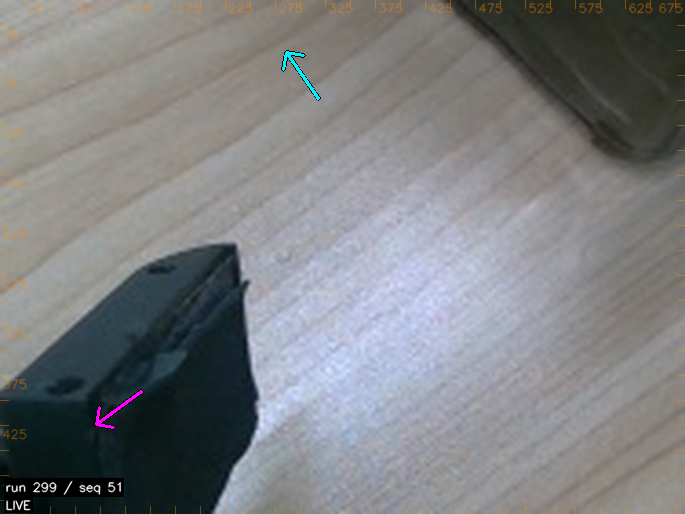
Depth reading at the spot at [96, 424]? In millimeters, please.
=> 73
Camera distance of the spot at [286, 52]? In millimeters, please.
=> 162
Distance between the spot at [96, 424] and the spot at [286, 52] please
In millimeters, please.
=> 105
